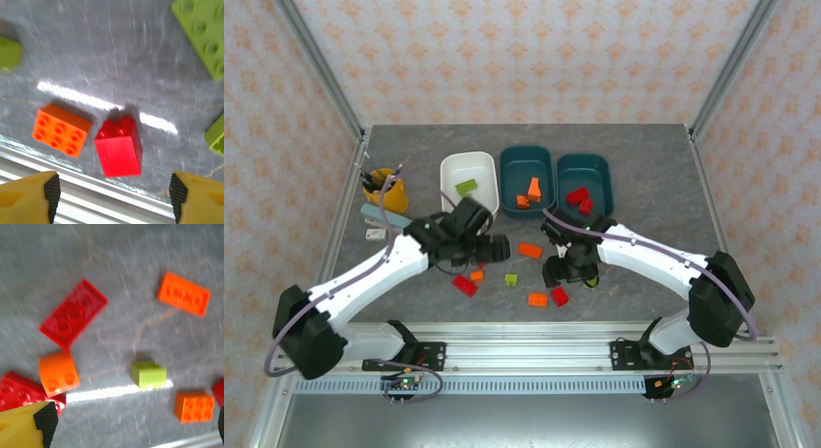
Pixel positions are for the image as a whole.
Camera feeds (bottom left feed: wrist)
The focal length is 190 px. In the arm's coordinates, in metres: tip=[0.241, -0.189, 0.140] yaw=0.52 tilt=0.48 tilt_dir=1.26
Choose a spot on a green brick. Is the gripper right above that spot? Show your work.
Green brick: pixel (148, 373)
Spot straight below the gripper: (97, 358)
Gap right in the image ≈ 0.048 m
Gap up in the image ≈ -0.015 m
Image right, in the arm's axes = (cos(yaw), sin(yaw)) = (cos(0.52), sin(0.52)) = (0.868, 0.497)
Image up, in the arm's axes = (-sin(yaw), cos(yaw)) = (-0.497, 0.868)
Move = gap right × image right + gap up × image up = 0.048 × (0.868, 0.497) + (-0.015) × (-0.497, 0.868) = (0.049, 0.011) m
New position = tip + move = (0.241, -0.189) + (0.049, 0.011) = (0.290, -0.178) m
Distance to move = √(0.049² + 0.011²) = 0.050 m
Lined up (within 0.02 m)? 0.050 ≥ 0.02, so no
